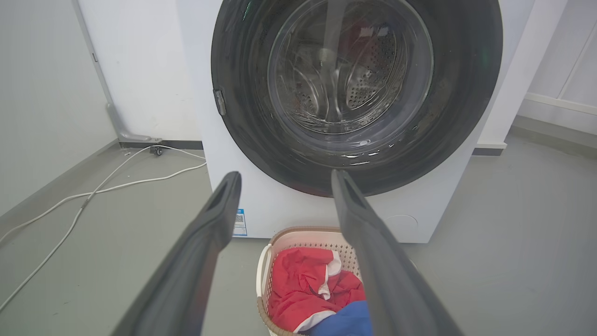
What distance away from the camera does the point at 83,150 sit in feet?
3.13

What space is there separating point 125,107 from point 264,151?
39.76 inches

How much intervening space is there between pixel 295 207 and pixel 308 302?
0.739 feet

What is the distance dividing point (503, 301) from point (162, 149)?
144.2 centimetres

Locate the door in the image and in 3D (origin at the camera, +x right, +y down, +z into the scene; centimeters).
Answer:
(457,93), at (28.3, -12.0, 39.1)

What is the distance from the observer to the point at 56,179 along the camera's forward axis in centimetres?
84.0

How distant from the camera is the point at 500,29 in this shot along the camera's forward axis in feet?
1.06

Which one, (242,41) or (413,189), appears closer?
(242,41)

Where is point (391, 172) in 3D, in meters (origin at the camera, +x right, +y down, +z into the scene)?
(0.196, 0.022, 0.472)

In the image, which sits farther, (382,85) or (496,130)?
(496,130)

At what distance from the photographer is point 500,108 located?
103.9cm

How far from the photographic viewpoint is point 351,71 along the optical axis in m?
0.47

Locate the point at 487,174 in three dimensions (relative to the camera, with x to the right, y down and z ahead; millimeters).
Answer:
(866, 57, 1005)

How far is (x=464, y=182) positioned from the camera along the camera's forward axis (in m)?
0.96

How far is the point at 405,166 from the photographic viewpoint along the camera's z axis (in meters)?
0.46

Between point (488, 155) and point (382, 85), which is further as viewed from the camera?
point (488, 155)

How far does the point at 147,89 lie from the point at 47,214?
2.053 feet

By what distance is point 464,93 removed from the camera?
387mm
